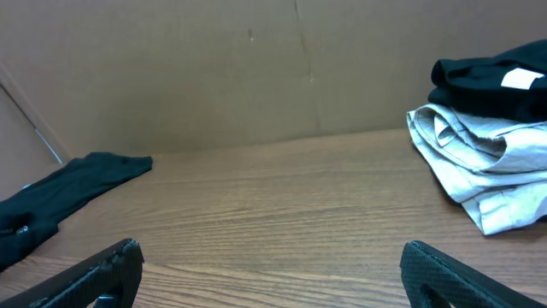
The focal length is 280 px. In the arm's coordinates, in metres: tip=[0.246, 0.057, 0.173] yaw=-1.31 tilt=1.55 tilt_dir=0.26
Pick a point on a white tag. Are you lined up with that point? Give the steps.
White tag: at (519, 78)
Spot straight below the gripper: below the image
Error right in the image: about 0.264 m
Error up in the image: about 0.233 m
Image right, in the arm's axes = (cos(yaw), sin(yaw)) = (cos(-1.31), sin(-1.31)) = (0.258, -0.966)
Image up, in the arm's axes = (-sin(yaw), cos(yaw)) = (0.966, 0.258)
Move = error right * image right + error up * image up = 0.264 * (0.258, -0.966) + 0.233 * (0.966, 0.258) = (0.293, -0.195) m
Goal = tip + move = (0.246, 0.057) + (0.293, -0.195) = (0.539, -0.138) m
Distance to move = sqrt(0.293^2 + (-0.195)^2) = 0.352 m
Lined up (within 0.02 m)? 0.352 >= 0.02, so no
